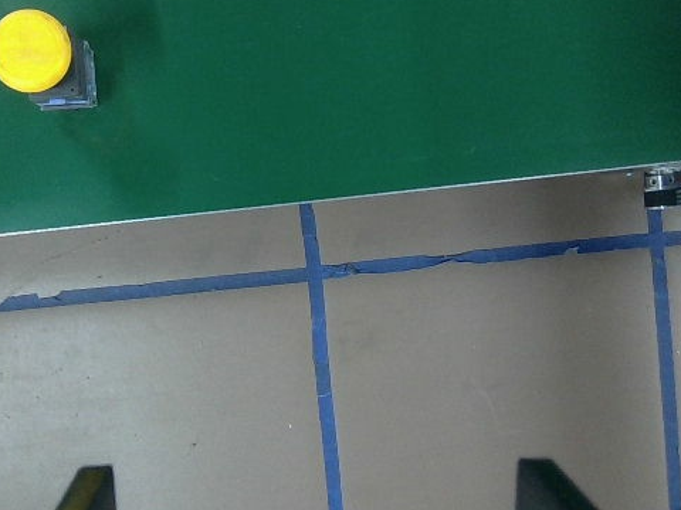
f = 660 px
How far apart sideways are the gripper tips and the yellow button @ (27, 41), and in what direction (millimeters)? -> 130 left
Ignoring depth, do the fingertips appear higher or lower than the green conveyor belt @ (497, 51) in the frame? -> lower
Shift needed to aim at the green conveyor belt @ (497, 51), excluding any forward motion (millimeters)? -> 123 right, 141 up
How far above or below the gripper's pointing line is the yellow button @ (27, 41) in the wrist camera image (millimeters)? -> 137 up
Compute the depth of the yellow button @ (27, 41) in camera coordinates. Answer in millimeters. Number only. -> 330
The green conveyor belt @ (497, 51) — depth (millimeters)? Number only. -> 380
